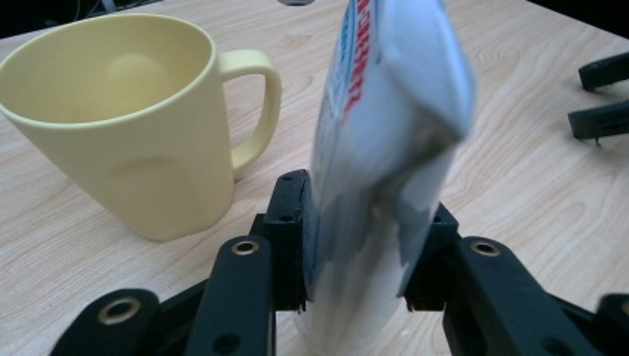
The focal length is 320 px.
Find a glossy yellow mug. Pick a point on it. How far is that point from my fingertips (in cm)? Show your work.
Where the fingertips would meet: pixel (342, 199), depth ~ 11.4 cm
Glossy yellow mug: pixel (112, 95), depth ~ 18.1 cm
Ahead = object depth - fingertip depth = 18.1 - 11.4 = 6.7 cm
Right of the fingertips ~ -12.4 cm
Down from the fingertips ~ -5.4 cm
Straight-line distance = sqrt(ahead**2 + right**2 + down**2) = sqrt(6.7**2 + (-12.4)**2 + (-5.4)**2) = 15.1 cm
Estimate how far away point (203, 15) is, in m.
0.377
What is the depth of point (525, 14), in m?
0.406
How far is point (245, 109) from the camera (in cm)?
27.4
